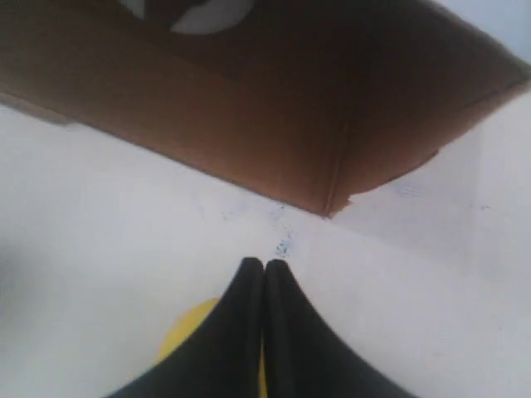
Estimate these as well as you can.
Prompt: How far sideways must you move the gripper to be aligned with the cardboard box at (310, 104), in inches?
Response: right: 1.0 inches

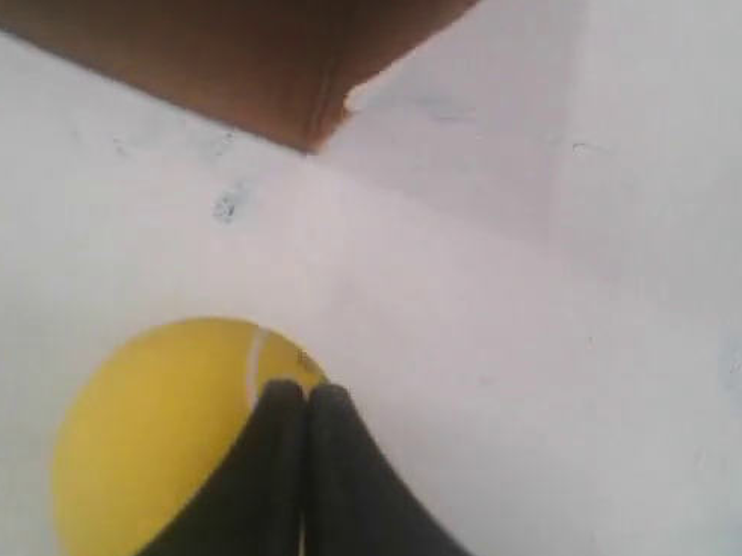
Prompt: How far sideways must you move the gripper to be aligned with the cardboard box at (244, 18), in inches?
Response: left: 0.6 inches

